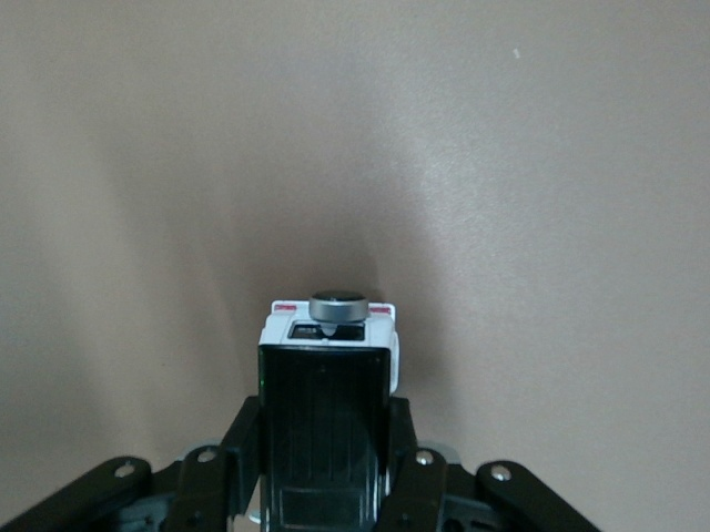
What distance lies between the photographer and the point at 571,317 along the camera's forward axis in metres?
0.185

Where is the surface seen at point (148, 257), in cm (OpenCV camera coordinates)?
(-9.3, -0.4, 18.9)

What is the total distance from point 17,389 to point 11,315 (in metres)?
0.035

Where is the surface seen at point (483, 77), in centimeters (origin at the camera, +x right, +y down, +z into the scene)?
(5.1, -7.8, 17.5)

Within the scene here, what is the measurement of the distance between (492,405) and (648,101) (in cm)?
14.3

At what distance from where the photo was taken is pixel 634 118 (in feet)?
0.574

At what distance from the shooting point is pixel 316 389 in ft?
0.462

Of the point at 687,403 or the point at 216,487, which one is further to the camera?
the point at 687,403

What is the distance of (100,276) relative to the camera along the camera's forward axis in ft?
0.627

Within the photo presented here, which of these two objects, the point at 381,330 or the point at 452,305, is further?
the point at 452,305

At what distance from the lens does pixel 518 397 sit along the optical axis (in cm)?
19.0

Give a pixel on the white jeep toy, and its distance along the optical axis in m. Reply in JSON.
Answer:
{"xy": [330, 367], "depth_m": 0.140}

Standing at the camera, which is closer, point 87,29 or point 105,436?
point 87,29

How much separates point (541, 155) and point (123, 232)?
0.183 metres

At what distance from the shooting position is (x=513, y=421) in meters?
0.191

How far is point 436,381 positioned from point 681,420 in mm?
110

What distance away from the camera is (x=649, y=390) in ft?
0.615

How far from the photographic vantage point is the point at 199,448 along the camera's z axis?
12.1 centimetres
